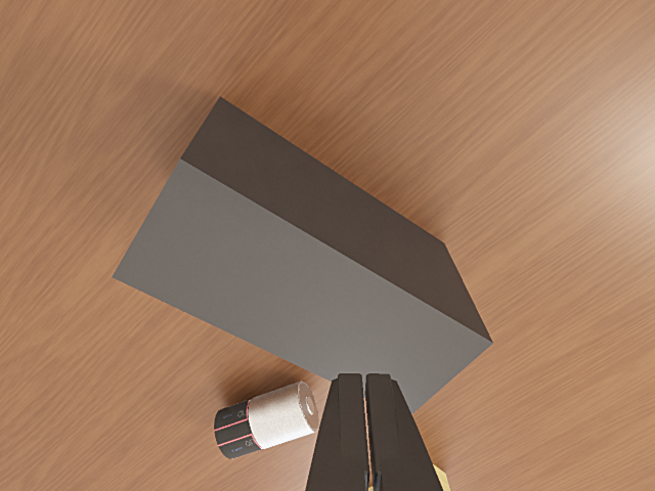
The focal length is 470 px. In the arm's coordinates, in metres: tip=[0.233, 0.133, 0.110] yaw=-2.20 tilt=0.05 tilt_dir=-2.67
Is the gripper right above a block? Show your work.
Block: at (303, 263)
Spot straight below the gripper: (347, 264)
Gap right in the image ~ -0.016 m
Gap up in the image ~ 0.000 m
Image right, in the arm's axes = (cos(yaw), sin(yaw)) = (cos(-2.20), sin(-2.20)) = (-0.589, -0.808)
Image up, in the arm's axes = (-sin(yaw), cos(yaw)) = (0.808, -0.589)
Move = gap right * image right + gap up * image up = -0.016 * (-0.589, -0.808) + 0.000 * (0.808, -0.589) = (0.009, 0.013) m
Target = tip + move = (0.233, 0.133) + (0.009, 0.013) = (0.242, 0.146) m
Distance to move = sqrt(0.009**2 + 0.013**2) = 0.016 m
Lined up (within 0.02 m)? 0.016 < 0.02, so yes
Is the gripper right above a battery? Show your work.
Battery: at (266, 420)
Spot straight below the gripper: (347, 264)
Gap right in the image ~ -0.042 m
Gap up in the image ~ -0.152 m
Image right, in the arm's axes = (cos(yaw), sin(yaw)) = (cos(-2.20), sin(-2.20)) = (-0.589, -0.808)
Image up, in the arm's axes = (-sin(yaw), cos(yaw)) = (0.808, -0.589)
Move = gap right * image right + gap up * image up = -0.042 * (-0.589, -0.808) + (-0.152) * (0.808, -0.589) = (-0.098, 0.123) m
Target = tip + move = (0.233, 0.133) + (-0.098, 0.123) = (0.135, 0.256) m
Distance to move = sqrt((-0.098)**2 + 0.123**2) = 0.157 m
Lined up (within 0.02 m)? 0.157 >= 0.02, so no
